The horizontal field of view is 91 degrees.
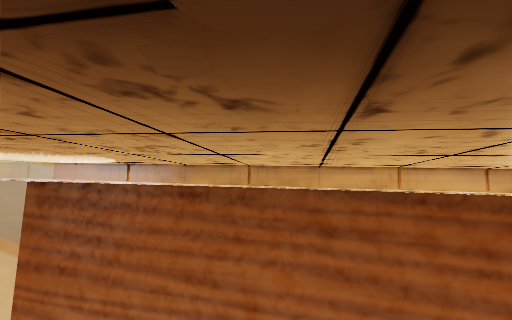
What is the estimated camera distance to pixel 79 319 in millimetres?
709

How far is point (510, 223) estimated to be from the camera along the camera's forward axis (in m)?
0.536

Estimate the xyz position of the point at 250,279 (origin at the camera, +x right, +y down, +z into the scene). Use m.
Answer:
(-0.014, 0.296, 0.629)

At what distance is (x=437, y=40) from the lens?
0.101 metres

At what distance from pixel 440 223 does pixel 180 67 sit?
25.50 inches

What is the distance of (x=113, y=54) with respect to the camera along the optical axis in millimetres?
120

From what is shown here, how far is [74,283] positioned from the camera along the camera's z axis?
724 millimetres

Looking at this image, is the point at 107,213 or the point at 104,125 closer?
the point at 104,125

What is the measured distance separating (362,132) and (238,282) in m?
0.519

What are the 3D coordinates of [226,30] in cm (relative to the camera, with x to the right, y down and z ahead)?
(-1.1, -5.0, 9.9)

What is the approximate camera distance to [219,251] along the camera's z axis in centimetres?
65.1

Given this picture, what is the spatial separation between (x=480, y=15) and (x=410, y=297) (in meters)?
0.643

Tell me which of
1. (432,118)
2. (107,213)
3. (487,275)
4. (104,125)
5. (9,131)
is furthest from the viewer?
(107,213)

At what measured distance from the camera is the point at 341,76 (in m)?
0.136

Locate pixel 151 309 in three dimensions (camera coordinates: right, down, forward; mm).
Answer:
(-276, 395, 671)

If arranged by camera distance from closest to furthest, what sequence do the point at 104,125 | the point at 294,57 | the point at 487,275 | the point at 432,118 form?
1. the point at 294,57
2. the point at 432,118
3. the point at 104,125
4. the point at 487,275

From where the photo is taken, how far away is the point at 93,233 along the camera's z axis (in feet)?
2.392

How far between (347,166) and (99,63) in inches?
25.29

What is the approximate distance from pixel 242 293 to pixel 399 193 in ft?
1.461

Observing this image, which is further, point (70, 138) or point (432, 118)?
point (70, 138)

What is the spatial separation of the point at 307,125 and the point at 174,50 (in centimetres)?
15.8

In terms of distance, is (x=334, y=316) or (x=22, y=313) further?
(x=22, y=313)

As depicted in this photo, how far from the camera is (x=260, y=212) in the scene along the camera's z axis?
641 mm
